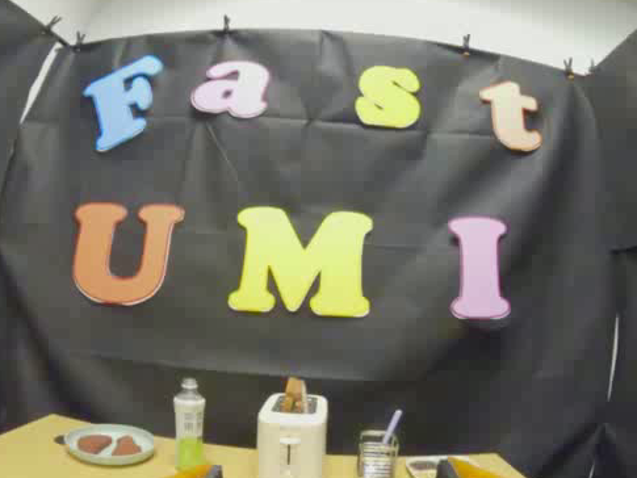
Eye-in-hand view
What distance separates the point at 183,103 from the camera?
The depth is 1171 mm.
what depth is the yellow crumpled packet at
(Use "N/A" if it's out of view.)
N/A
